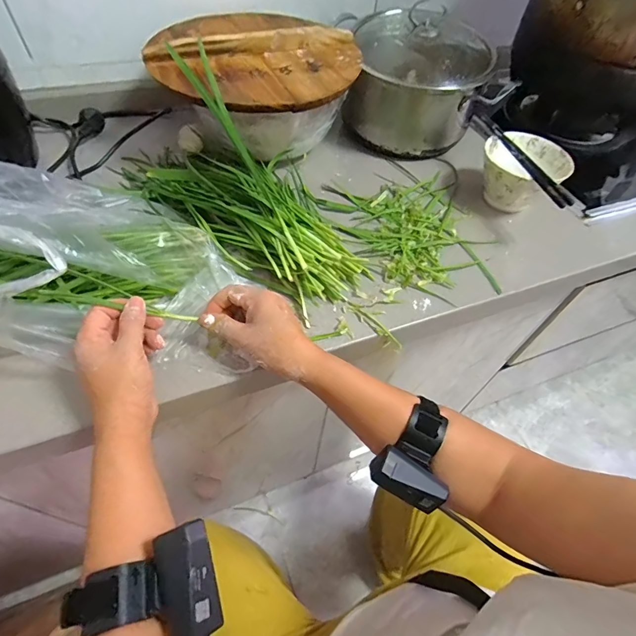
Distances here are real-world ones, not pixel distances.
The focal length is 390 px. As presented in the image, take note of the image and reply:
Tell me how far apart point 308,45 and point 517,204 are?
39.2 centimetres

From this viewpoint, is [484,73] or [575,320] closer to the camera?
[484,73]

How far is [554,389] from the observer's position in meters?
1.290

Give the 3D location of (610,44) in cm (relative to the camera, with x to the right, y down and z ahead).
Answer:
(44.5, -41.6, 58.9)

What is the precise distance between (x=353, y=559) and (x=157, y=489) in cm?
82.9

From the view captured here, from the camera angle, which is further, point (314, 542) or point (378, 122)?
point (314, 542)

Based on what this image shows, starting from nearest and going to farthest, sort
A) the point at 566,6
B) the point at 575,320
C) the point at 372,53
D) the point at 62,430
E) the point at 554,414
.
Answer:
the point at 62,430 < the point at 566,6 < the point at 372,53 < the point at 554,414 < the point at 575,320

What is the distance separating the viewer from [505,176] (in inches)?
21.66

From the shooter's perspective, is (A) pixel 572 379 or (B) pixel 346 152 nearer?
(B) pixel 346 152

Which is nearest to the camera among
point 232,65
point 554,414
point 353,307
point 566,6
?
point 353,307

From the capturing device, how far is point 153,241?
44.4cm

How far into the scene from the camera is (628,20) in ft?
1.796

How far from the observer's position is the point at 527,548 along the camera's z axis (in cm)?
35.2

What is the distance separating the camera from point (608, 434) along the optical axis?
4.013ft

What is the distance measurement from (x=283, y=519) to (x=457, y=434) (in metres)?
0.807

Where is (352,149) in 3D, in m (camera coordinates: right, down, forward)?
(0.060, -0.294, 0.673)

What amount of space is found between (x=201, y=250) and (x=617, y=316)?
1631mm

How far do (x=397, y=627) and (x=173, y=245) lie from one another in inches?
18.24

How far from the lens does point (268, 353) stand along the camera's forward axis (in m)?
0.374

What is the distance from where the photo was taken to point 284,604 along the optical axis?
508 mm

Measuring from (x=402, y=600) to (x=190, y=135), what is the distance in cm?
69.7

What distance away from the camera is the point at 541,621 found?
262mm

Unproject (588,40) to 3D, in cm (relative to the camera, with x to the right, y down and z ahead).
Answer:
(43.0, -44.1, 61.4)
